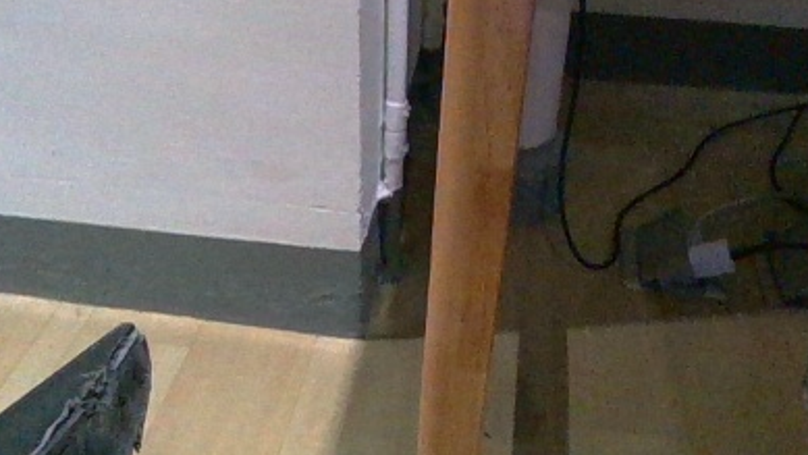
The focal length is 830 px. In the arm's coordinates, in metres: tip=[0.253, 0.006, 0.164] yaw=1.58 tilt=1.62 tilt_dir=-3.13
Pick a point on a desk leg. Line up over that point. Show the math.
Desk leg: at (487, 138)
Spot straight below the gripper: below the image
Offset right in the image ≈ 0.036 m
Offset up in the image ≈ 0.275 m
Image right, in the arm's axes = (cos(yaw), sin(yaw)) = (cos(1.58), sin(1.58)) = (-0.009, 1.000)
Image up, in the arm's axes = (-sin(yaw), cos(yaw)) = (-1.000, -0.009)
Move = offset right × image right + offset up × image up = 0.036 × (-0.009, 1.000) + 0.275 × (-1.000, -0.009) = (-0.275, 0.034) m
Goal = tip + move = (0.253, 0.006) + (-0.275, 0.034) = (-0.022, 0.040) m
Distance to move = √((-0.275)² + 0.034²) = 0.277 m
Lined up to begin with (within 0.02 m)? 0.277 ≥ 0.02, so no
